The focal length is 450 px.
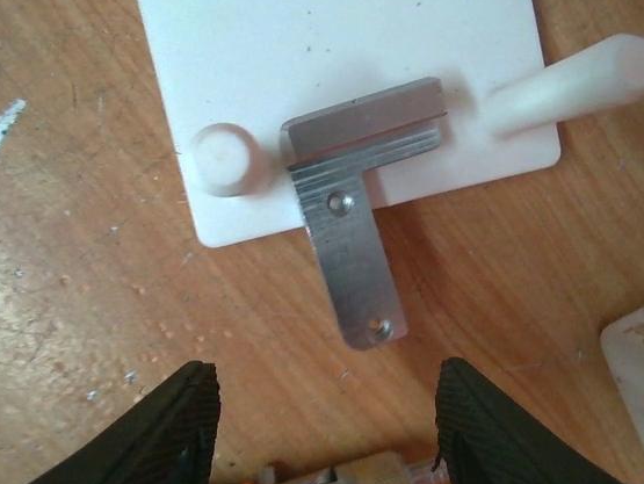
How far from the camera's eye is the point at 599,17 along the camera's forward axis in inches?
6.16

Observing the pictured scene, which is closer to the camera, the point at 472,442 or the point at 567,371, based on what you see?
the point at 472,442

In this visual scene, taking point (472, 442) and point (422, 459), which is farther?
point (422, 459)

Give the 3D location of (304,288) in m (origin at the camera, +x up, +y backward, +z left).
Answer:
(-0.016, -0.158, 0.006)

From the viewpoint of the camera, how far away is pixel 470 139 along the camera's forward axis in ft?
0.465

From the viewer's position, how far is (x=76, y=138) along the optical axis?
147 millimetres

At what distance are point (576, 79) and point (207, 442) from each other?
0.343ft

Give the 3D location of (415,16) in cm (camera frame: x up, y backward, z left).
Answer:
(7.0, -13.7, -2.9)

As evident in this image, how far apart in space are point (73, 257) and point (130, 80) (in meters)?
0.062

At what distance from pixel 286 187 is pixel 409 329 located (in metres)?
0.068

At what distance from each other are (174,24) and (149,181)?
0.165ft

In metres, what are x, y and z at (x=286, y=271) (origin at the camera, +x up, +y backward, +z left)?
(-0.010, -0.157, 0.012)

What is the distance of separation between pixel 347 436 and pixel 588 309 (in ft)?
0.331

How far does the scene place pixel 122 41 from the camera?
0.477 feet

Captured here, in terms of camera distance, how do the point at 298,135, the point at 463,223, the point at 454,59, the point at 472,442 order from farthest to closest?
the point at 463,223, the point at 454,59, the point at 298,135, the point at 472,442

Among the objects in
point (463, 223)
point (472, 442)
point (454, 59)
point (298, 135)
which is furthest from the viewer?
point (463, 223)

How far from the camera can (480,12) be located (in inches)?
5.43

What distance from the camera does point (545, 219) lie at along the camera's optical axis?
162 millimetres

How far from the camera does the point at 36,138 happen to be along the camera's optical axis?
0.480 feet

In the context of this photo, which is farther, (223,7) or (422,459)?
(422,459)

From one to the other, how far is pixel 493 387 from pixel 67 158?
0.144 meters

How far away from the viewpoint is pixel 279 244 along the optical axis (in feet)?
0.511

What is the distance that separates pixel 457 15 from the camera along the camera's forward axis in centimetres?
13.8
